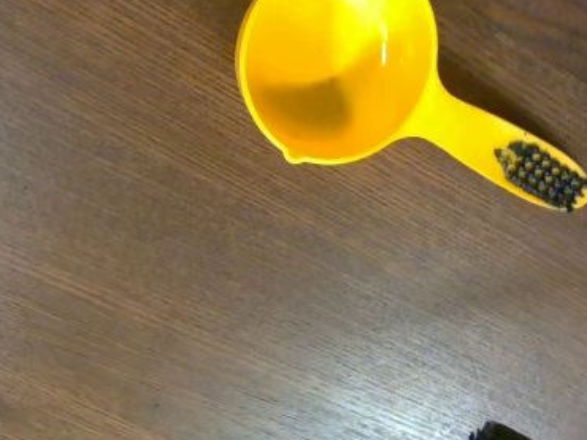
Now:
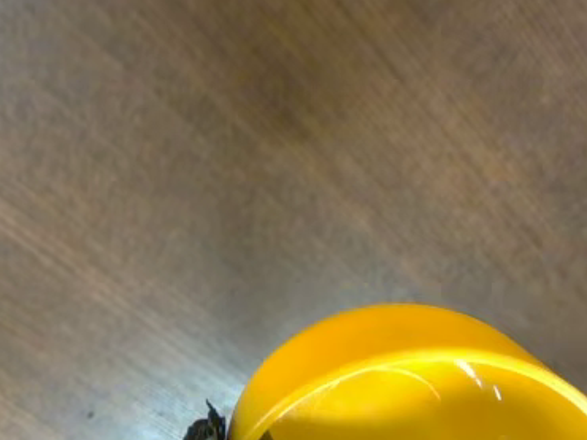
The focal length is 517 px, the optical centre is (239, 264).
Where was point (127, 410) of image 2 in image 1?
[181, 397]
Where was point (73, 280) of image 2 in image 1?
[118, 311]
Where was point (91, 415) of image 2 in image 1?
[156, 405]
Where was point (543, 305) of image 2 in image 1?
[475, 247]
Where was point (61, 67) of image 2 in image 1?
[72, 173]
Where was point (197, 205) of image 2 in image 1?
[186, 239]
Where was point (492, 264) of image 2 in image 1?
[420, 225]
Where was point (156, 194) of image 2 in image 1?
[156, 239]
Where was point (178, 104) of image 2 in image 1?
[153, 175]
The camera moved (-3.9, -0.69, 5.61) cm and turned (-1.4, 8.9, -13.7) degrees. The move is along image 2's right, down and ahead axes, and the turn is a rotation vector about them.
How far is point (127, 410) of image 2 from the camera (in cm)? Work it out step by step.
Same point in image 1: (181, 397)
Lens distortion: small
Without the rotation = (181, 397) rotated by (1.4, -8.9, 13.7) degrees = (69, 360)
Parallax in x = 69 - 127 = -58 px
Pixels from centre = 69 - 239 = -170 px
Depth = (focal length · move right - pixels from centre · move ahead) / parallax = (517 · (-3.9) - (-170) · 5.61) / (-58) = (-2016.3 - (-953.7)) / (-58) = -1062.6 / (-58) = 18.3 cm
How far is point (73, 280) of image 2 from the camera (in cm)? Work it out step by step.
Same point in image 1: (118, 311)
Lens distortion: small
Without the rotation = (118, 311) rotated by (1.4, -8.9, 13.7) degrees = (24, 259)
Parallax in x = 24 - 73 = -49 px
Pixels from centre = 24 - 239 = -215 px
Depth = (focal length · move right - pixels from centre · move ahead) / parallax = (517 · (-3.9) - (-215) · 5.61) / (-49) = (-2016.3 - (-1206.15)) / (-49) = -810.15 / (-49) = 16.5 cm
